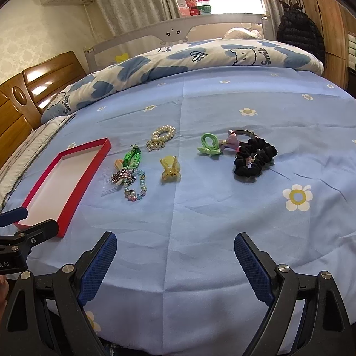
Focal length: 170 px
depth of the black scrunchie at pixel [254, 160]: 24.9 centimeters
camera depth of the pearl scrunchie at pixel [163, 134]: 41.0 centimeters
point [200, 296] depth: 14.2 centimeters
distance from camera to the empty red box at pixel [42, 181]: 38.1 centimeters
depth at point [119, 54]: 137.8 centimeters
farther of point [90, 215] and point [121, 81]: Point [121, 81]
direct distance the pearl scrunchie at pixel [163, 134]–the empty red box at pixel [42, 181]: 38.0 centimeters
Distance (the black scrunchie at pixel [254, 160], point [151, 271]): 21.8 centimeters
